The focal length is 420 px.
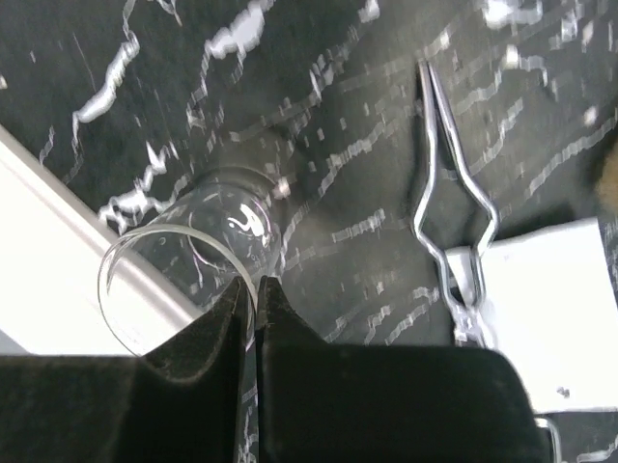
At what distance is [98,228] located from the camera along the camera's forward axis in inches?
8.19

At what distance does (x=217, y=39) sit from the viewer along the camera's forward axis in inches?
6.81

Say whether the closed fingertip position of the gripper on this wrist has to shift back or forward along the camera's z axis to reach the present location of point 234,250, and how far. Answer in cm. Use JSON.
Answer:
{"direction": "forward", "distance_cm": 5.6}

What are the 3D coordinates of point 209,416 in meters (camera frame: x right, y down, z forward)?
(-0.015, 0.027, 0.060)

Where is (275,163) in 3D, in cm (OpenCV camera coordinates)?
(-1.6, -3.1, 19.2)

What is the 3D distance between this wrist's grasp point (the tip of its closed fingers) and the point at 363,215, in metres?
0.073

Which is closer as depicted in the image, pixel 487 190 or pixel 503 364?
pixel 503 364

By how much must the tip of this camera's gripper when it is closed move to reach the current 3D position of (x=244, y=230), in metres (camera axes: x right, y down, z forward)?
(-0.011, -0.020, 0.055)

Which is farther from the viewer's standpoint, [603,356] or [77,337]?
[77,337]

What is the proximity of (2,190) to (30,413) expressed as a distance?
0.218m

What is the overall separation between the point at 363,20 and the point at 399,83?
2.8 centimetres

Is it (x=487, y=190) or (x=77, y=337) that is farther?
(x=77, y=337)

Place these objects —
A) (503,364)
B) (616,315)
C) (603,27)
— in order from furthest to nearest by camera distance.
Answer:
(616,315)
(603,27)
(503,364)

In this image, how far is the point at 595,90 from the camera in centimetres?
17.0

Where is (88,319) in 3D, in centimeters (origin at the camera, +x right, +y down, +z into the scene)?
(-12.4, 5.0, 22.4)

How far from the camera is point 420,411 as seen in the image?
0.031 meters

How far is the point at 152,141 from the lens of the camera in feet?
0.631

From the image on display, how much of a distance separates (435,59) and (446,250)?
0.085 m

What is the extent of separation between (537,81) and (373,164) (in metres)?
0.070

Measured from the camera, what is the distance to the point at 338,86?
0.580 ft

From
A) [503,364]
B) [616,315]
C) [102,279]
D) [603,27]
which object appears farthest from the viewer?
[102,279]

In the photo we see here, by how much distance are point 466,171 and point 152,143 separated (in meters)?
0.143

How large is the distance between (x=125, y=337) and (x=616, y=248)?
24.6cm

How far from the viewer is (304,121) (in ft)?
0.601

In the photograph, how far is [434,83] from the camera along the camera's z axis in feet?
0.566

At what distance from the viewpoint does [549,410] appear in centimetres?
22.2

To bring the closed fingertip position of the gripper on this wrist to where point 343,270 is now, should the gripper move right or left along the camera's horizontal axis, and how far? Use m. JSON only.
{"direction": "right", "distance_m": 0.037}
